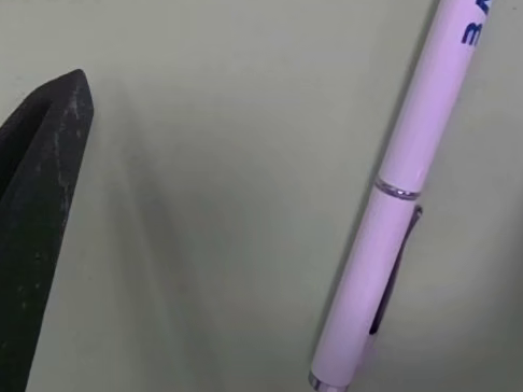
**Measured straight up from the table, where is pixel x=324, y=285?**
It's 0.000 metres up.

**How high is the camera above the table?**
It's 0.133 metres up.

